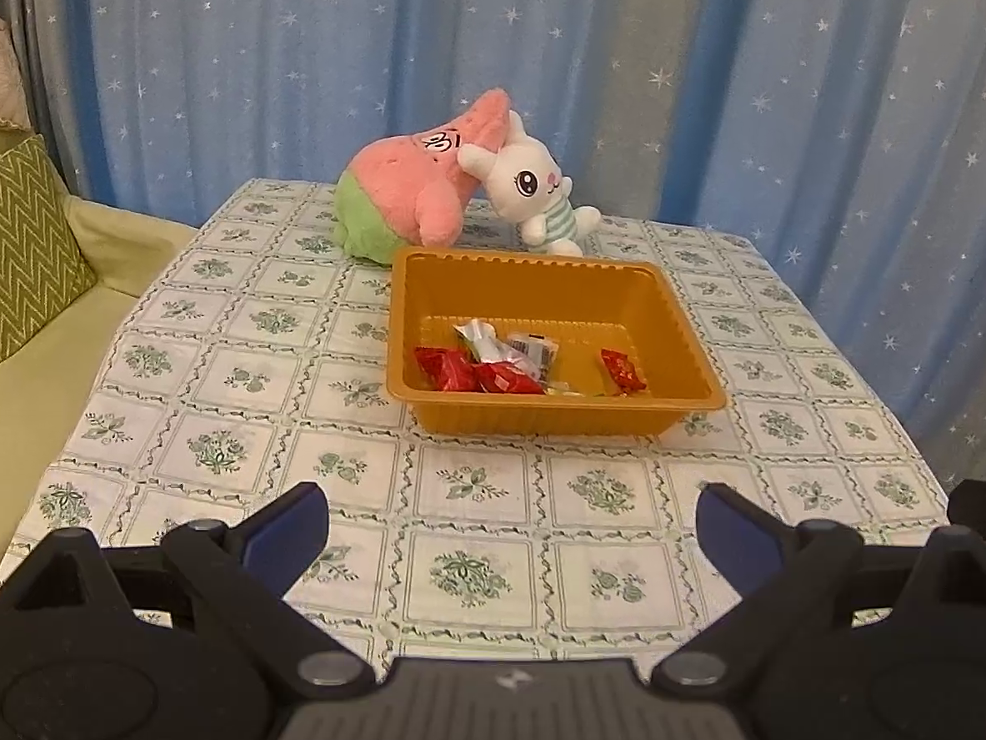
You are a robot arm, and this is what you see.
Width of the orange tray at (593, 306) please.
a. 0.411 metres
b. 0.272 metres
b.
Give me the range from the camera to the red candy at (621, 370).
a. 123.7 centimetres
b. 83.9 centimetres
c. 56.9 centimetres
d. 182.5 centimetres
c.
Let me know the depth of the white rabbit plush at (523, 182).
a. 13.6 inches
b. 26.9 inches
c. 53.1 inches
b.
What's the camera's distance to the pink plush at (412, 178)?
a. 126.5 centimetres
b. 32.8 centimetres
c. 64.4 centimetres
c.
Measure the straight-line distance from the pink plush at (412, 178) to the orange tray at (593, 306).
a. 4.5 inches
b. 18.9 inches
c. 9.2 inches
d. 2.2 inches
c.
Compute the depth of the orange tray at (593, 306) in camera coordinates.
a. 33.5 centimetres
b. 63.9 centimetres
b.
